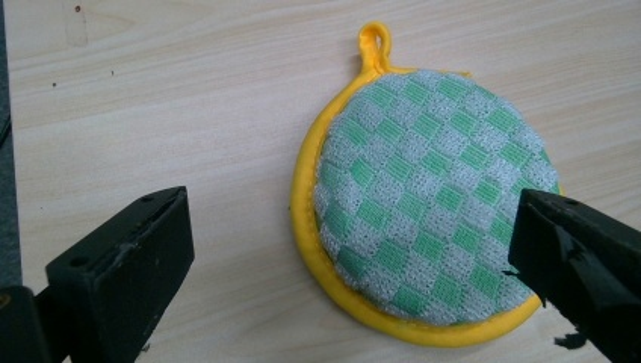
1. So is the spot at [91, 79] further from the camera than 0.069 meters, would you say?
yes
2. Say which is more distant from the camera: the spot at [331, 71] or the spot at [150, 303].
spot at [331, 71]
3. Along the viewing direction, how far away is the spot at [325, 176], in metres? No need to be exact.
0.13
